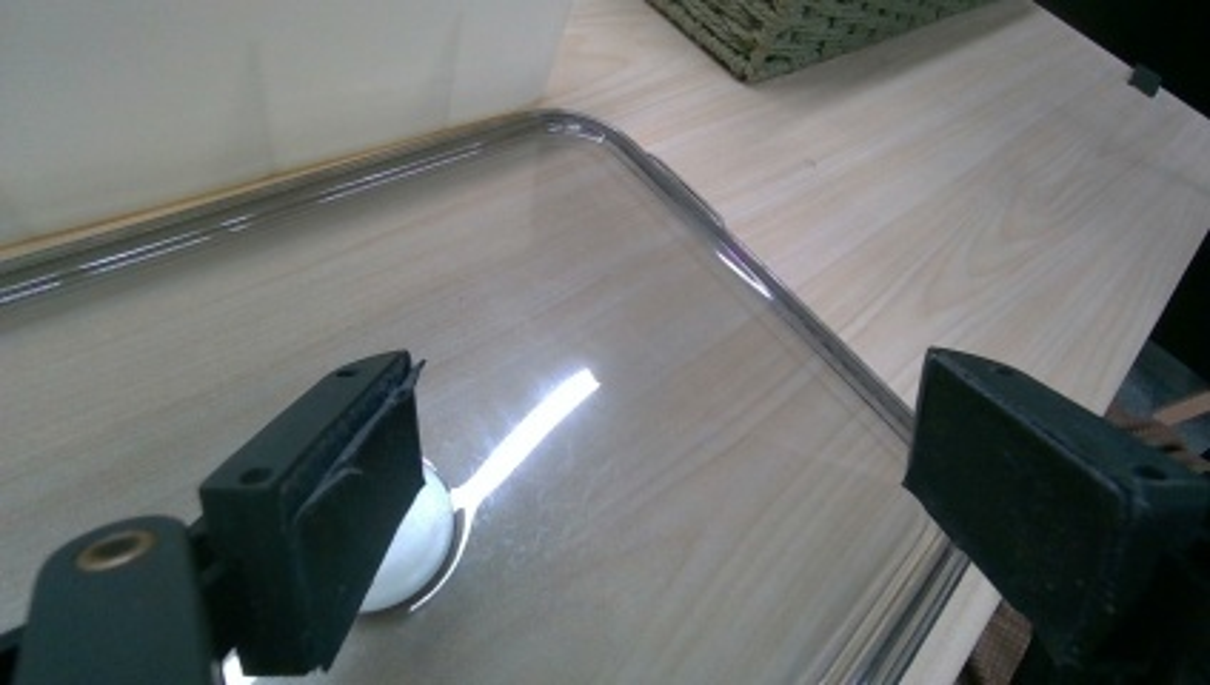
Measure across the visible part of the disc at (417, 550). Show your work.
True size ~ 2.7 cm
Opposite edges: (393, 607), (445, 486)
Size in the image = sqrt((445 - 393)**2 + (607 - 486)**2) = 132 px
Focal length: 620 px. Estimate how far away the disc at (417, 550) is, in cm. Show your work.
Depth = focal length * true size / size in the image = 620 * 2.7 / 132 = 12.7 cm
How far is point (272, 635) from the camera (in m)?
0.064
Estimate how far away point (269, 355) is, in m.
0.153
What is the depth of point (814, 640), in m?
0.151
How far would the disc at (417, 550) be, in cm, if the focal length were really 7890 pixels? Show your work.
Depth = focal length * true size / size in the image = 7890 * 2.7 / 132 = 161.4 cm
